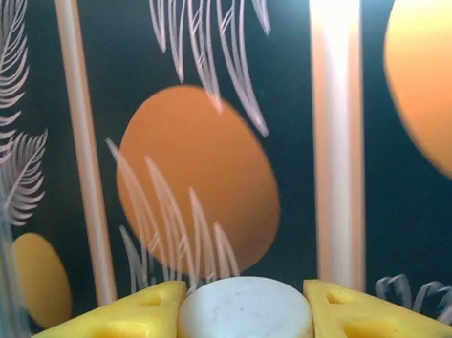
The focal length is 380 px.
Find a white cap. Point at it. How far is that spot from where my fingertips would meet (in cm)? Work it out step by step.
Where the fingertips would meet: pixel (245, 301), depth ≈ 9.3 cm
White cap: pixel (244, 326), depth ≈ 7.8 cm
Forward = object depth - fingertip depth = 7.8 - 9.3 = -1.5 cm
Right of the fingertips ≈ -0.1 cm
Down from the fingertips ≈ -0.1 cm
Straight-line distance = sqrt(forward^2 + right^2 + down^2) = sqrt((-1.5)^2 + (-0.1)^2 + (-0.1)^2) = 1.5 cm
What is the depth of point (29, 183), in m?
0.607
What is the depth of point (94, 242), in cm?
54.9
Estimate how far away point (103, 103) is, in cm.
48.5
